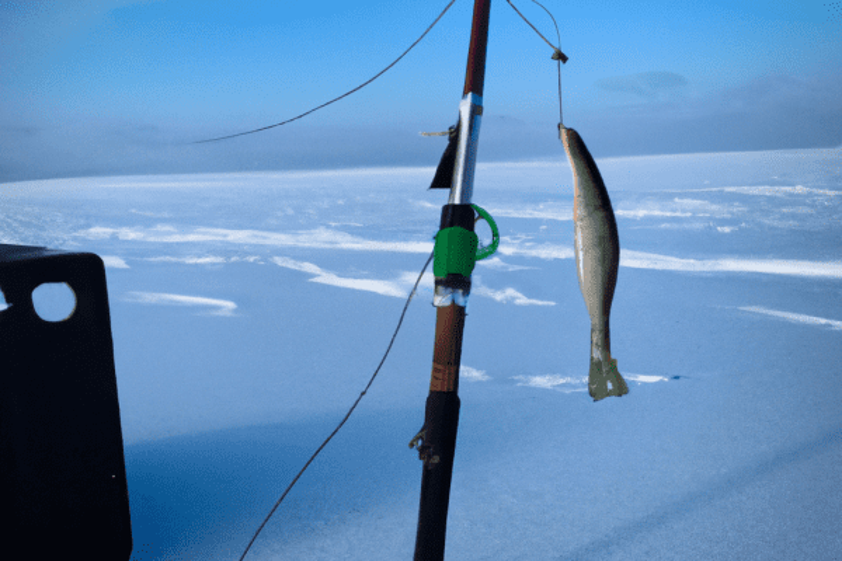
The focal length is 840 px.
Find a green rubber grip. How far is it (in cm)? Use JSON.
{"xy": [462, 248], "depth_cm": 61.5}
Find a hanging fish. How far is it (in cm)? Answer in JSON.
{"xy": [595, 260], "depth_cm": 62.1}
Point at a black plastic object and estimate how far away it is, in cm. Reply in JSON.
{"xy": [446, 161], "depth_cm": 64.1}
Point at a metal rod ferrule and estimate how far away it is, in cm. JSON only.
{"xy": [466, 149], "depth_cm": 63.0}
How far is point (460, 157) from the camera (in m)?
0.629
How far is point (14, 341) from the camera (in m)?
0.704
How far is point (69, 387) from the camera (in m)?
0.740
